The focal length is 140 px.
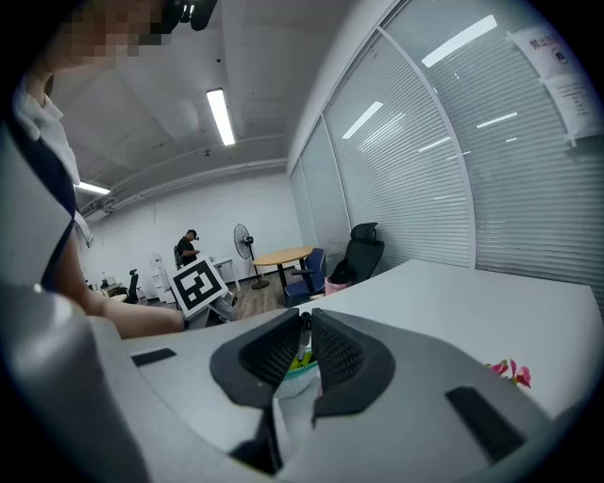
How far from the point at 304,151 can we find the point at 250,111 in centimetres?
136.6

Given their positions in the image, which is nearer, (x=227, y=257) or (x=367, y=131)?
(x=367, y=131)

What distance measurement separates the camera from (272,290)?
267.9 centimetres

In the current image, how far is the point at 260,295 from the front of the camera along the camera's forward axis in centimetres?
250.2

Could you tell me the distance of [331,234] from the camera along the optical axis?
6.454 feet

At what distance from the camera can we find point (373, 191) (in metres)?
1.071

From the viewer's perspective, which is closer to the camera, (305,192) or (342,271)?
(342,271)

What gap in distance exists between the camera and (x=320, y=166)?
1813 millimetres

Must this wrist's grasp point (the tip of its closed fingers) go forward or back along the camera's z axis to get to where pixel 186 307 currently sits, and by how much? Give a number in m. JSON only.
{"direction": "forward", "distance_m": 0.029}

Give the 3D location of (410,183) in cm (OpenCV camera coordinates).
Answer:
(65.6, -35.1, 74.3)

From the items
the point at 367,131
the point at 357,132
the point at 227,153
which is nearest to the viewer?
the point at 367,131

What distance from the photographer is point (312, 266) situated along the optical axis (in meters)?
1.571

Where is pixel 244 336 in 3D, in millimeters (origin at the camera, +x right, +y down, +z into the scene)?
(-30, 49, 60)

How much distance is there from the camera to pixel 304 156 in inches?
87.09

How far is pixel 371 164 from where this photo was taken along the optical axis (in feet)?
3.289

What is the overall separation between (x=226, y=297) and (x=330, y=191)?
5.688ft

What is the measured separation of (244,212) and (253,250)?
3.069 feet

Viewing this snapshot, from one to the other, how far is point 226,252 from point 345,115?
3422 mm

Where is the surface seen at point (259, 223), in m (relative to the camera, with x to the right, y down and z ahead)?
(-1.112, -0.393, 3.328)

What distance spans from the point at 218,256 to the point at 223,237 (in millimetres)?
473

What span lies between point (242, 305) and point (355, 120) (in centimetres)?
294.4

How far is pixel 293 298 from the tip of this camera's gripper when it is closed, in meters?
1.389

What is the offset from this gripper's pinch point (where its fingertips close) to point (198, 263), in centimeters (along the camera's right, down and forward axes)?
(-14.2, -1.9, 6.5)

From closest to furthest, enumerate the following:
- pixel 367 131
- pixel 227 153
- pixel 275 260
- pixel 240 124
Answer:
1. pixel 367 131
2. pixel 275 260
3. pixel 240 124
4. pixel 227 153

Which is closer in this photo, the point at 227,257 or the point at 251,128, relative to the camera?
the point at 251,128

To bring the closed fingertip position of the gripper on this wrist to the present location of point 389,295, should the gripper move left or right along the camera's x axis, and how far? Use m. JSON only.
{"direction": "right", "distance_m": 0.363}

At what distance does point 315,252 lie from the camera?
1.679 m
